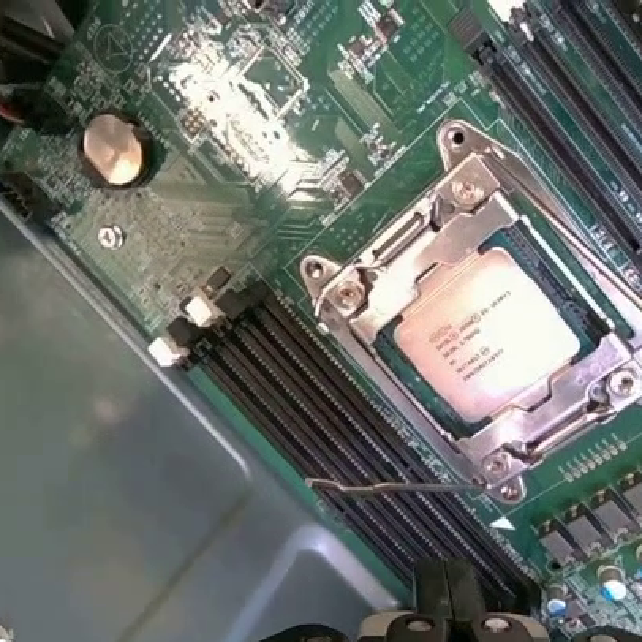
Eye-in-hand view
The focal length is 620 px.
Please report the distance between the lens and the cpu. (in metres) Tell me briefly. If it isn't there, say "absent". Depth: 0.178 meters.
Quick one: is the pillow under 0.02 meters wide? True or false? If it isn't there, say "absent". absent
